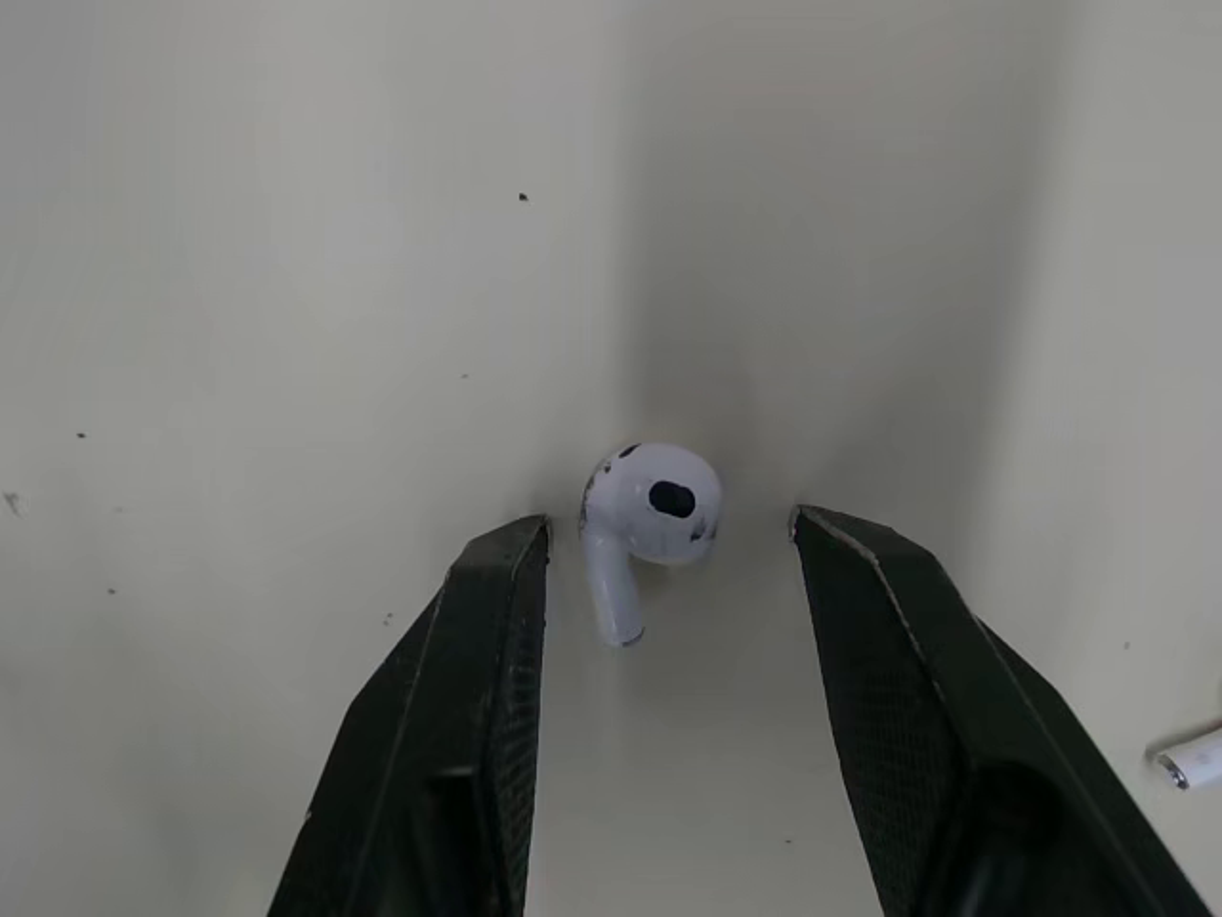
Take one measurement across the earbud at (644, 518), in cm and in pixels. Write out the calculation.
Real size: about 2.2 cm
Endpoints: (592, 585), (694, 454)
Size in pixels = sqrt((694 - 592)^2 + (585 - 454)^2) = 166 px
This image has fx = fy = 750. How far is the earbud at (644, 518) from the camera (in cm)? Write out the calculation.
Distance from the camera = focal length * real size / size in pixels = 750 * 2.2 / 166 = 9.9 cm
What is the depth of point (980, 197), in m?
0.09
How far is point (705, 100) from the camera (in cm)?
8.3
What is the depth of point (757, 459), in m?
0.10
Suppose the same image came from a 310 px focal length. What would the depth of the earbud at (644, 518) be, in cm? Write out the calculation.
Distance from the camera = focal length * real size / size in pixels = 310 * 2.2 / 166 = 4.1 cm
